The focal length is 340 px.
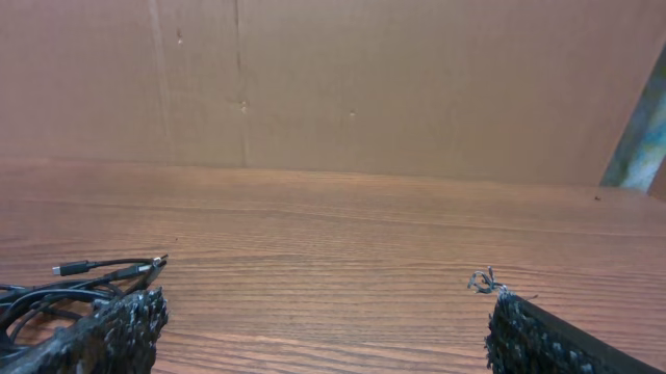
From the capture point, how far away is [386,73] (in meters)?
0.564

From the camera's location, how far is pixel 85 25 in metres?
0.551

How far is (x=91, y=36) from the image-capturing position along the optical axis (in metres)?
0.558

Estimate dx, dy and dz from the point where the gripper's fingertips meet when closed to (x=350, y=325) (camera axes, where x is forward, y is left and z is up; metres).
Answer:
(0.221, -0.019, -0.097)

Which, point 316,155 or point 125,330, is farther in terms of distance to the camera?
point 316,155

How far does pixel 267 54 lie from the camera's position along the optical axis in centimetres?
56.0

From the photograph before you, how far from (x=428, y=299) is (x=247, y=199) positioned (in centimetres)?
30.9

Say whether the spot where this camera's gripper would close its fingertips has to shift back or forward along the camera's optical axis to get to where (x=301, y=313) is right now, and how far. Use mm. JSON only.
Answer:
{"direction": "forward", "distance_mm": 232}

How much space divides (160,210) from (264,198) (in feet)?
0.496

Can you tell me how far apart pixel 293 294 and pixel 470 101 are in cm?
44.3

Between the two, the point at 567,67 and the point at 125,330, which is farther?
the point at 567,67

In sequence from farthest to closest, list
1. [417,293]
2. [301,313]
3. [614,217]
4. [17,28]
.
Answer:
[17,28]
[614,217]
[417,293]
[301,313]

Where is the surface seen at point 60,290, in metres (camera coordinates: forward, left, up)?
(0.300, 0.242, -0.094)

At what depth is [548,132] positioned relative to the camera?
594 mm

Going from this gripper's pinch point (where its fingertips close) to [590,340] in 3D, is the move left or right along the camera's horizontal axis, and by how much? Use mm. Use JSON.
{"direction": "right", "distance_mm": 52}

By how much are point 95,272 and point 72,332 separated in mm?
373

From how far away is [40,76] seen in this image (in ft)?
1.933

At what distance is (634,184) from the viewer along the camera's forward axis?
624mm

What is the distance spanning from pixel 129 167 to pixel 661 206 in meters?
0.933

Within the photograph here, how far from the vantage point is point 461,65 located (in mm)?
554

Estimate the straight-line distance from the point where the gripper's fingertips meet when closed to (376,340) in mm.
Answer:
236

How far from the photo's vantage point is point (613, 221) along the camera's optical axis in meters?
0.509

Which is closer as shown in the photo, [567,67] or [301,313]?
[301,313]

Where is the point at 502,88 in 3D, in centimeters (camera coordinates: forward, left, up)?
(56.7, -29.1, 16.4)

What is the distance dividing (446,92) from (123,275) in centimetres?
53.3

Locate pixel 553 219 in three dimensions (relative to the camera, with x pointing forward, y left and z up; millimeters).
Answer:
(508, -338, -52)

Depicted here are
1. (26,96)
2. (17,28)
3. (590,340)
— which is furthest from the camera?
(26,96)
